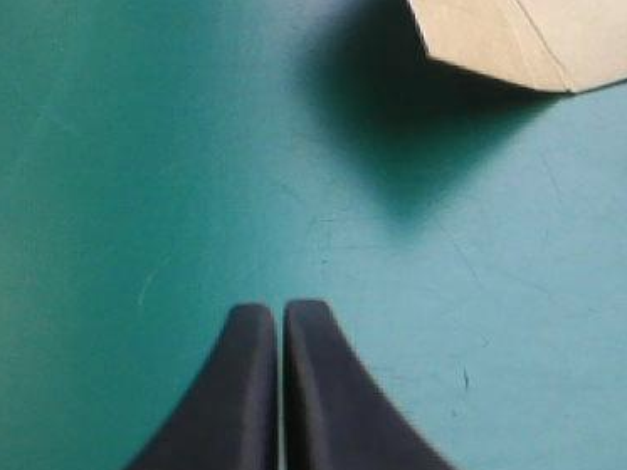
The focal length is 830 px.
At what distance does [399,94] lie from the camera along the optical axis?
0.34 meters

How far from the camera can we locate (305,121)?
0.33m

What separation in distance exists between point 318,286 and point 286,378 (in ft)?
0.62

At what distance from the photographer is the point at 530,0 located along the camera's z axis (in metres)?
0.38

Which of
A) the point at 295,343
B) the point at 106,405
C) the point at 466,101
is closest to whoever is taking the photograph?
the point at 295,343

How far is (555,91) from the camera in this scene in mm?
344

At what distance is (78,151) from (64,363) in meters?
0.09

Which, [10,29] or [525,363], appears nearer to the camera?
[525,363]

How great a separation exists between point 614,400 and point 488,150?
10.4 cm

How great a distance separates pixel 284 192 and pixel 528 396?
0.11 meters

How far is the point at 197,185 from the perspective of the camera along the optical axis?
12.37 inches

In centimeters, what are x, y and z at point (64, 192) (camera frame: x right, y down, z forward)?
(-9.4, -1.6, 31.2)

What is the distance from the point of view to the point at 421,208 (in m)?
0.31

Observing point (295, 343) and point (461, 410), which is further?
point (461, 410)

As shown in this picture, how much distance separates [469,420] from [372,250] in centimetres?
6.6

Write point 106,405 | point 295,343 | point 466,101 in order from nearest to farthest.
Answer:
1. point 295,343
2. point 106,405
3. point 466,101

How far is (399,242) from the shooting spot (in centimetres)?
30.1

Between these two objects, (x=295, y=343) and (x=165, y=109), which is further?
(x=165, y=109)

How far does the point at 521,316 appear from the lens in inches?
11.18

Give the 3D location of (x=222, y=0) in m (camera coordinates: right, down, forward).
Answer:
(-0.042, -0.109, 0.378)

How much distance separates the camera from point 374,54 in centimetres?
35.7

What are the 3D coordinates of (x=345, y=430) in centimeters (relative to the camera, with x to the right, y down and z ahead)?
(0.3, 1.9, 8.5)

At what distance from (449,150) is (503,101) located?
36 millimetres
